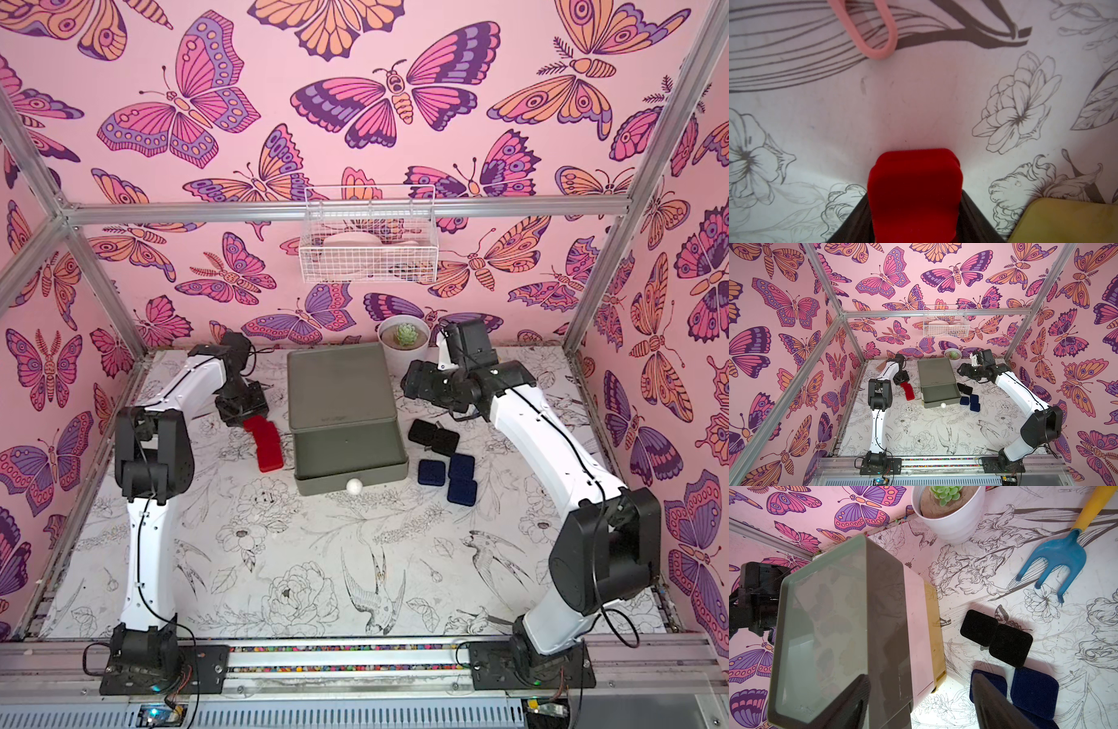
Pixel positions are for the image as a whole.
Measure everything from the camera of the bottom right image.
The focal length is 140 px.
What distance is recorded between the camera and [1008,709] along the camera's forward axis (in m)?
0.065

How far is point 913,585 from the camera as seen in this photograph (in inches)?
8.83

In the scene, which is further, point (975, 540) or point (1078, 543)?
point (975, 540)

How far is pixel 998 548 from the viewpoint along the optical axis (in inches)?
11.15

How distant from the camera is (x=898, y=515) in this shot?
0.435m

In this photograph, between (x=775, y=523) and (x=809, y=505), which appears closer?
(x=809, y=505)

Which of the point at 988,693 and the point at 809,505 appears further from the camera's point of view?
the point at 809,505

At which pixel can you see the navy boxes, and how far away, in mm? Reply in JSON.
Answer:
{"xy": [1034, 690], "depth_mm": 214}

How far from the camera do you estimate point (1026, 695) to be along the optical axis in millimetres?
218

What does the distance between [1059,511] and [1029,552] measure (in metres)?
0.079

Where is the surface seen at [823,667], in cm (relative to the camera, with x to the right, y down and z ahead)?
(-11.5, 6.8, 16.2)

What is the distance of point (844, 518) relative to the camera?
454 mm

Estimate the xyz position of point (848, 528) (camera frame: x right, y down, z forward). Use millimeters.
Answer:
(-265, -263, 504)

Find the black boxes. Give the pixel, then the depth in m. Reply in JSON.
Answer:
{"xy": [979, 626], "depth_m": 0.259}

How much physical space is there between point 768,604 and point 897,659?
286 mm

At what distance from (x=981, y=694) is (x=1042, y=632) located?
22.8cm

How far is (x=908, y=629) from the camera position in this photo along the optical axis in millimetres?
189

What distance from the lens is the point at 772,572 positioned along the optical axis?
10.44 inches

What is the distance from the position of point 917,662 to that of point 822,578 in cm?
16.8
